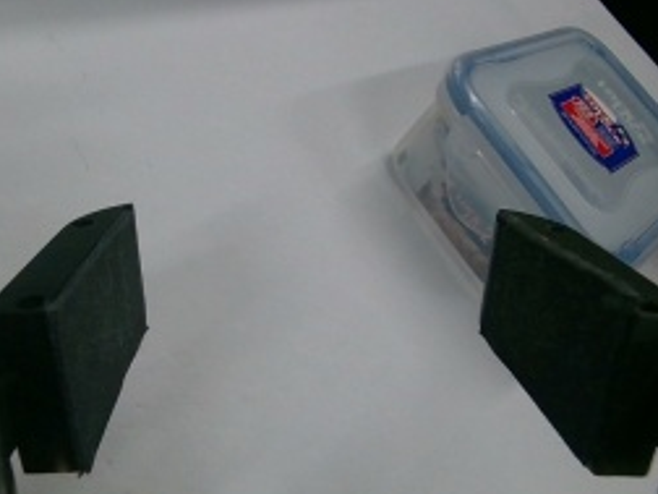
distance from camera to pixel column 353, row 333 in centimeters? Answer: 18.6 cm
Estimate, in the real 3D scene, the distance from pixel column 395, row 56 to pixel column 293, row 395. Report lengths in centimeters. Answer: 18.7 cm
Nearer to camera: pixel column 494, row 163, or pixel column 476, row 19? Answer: Pixel column 494, row 163
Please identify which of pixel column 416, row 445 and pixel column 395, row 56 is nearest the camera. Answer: Pixel column 416, row 445
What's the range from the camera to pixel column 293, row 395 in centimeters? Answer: 16.3 cm
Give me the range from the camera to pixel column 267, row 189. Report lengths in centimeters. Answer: 19.8 cm
